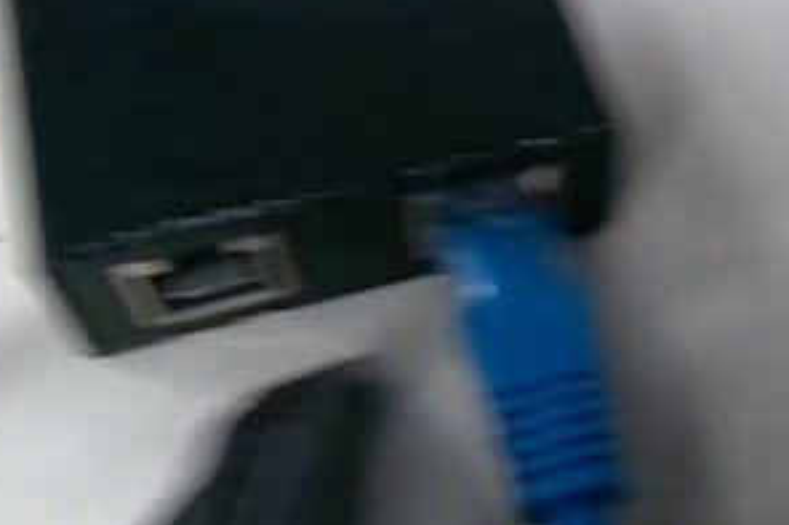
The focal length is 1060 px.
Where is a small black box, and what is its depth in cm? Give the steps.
Location: (267, 57)
Endpoints: (27, 139), (569, 37)
Size in pixels = √((569 - 27)² + (139 - 37)²) = 552 px
Real size ≈ 5.2 cm
Distance from the camera = focal length · real size / size in pixels = 1060 · 5.2 / 552 = 10.0 cm
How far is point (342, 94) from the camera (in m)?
0.099
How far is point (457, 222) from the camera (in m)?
0.099
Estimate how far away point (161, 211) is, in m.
0.093
